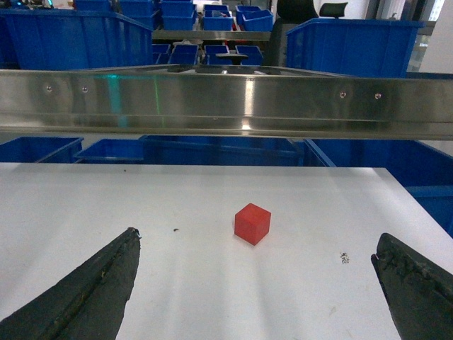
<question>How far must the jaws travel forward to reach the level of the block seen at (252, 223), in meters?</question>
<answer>0.205 m in the pointing direction.</answer>
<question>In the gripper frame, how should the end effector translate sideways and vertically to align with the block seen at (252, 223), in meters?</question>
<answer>Move the gripper 0.014 m right and 0.162 m down.</answer>
